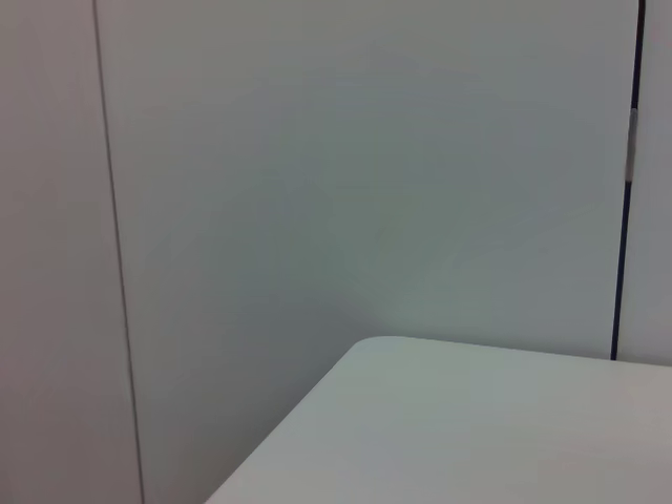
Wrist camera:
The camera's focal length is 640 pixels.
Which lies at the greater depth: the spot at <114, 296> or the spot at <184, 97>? the spot at <114, 296>
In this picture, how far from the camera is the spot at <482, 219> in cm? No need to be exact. around 45 cm
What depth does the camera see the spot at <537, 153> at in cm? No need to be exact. around 42 cm
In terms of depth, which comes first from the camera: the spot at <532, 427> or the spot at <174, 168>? the spot at <532, 427>
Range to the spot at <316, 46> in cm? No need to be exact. around 46 cm
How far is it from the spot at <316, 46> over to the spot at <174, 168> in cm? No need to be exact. around 16 cm
